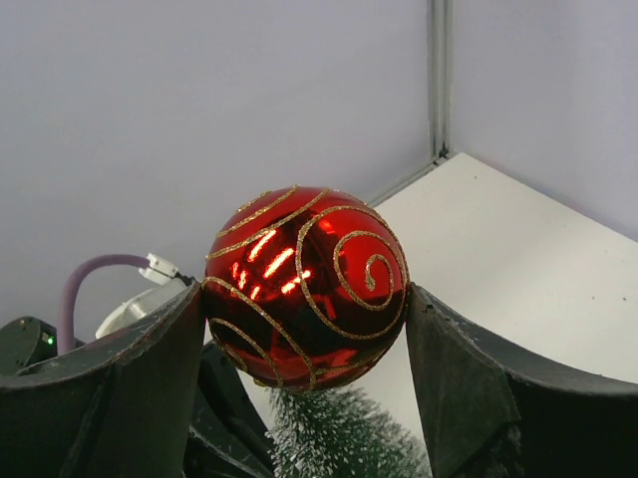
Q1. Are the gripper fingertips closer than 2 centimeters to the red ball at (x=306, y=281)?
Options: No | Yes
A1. No

